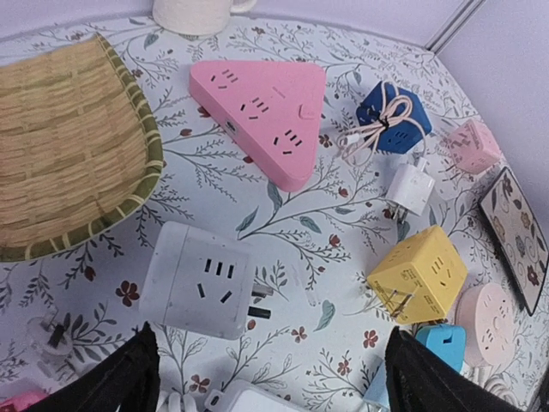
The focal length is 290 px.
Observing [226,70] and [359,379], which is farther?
[226,70]

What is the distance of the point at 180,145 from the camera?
24.1 centimetres

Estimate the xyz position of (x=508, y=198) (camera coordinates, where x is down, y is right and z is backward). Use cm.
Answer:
(-0.6, 42.4, -40.7)

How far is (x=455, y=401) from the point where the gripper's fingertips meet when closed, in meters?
0.063

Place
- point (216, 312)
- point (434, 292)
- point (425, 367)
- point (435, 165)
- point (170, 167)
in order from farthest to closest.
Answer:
point (435, 165) > point (170, 167) > point (434, 292) > point (216, 312) > point (425, 367)

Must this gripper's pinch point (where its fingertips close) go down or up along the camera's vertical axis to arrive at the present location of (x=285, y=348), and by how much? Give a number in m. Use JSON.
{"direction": "down", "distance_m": 0.057}

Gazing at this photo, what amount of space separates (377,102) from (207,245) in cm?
25.0

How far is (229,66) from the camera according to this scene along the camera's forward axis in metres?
0.253

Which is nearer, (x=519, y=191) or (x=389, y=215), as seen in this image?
(x=389, y=215)

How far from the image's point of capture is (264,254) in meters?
0.226

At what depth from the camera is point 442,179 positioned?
1.077 feet

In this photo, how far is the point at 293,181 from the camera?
0.235 m

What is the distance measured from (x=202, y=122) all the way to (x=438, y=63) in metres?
0.609

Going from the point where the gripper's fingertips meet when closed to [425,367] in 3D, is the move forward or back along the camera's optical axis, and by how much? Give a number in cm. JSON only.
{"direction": "back", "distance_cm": 2.8}

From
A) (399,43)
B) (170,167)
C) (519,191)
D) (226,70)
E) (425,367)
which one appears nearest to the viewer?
(425,367)

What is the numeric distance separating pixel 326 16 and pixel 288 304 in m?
0.483

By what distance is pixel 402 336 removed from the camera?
0.083 meters

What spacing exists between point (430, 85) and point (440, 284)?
0.438 m

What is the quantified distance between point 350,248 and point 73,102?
28.2 centimetres

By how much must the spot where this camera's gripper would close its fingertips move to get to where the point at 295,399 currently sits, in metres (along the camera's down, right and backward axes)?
(0.095, 0.017, -0.090)

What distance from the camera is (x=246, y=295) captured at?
152 millimetres

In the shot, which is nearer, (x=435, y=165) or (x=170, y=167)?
(x=170, y=167)

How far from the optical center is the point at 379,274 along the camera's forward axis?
23.0 cm

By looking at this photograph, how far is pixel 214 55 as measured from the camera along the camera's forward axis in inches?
12.01

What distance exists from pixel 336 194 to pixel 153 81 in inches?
8.40

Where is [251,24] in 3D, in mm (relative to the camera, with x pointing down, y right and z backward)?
(-249, -28, -358)

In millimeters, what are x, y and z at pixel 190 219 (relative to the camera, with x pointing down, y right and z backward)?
(13, -62, -218)
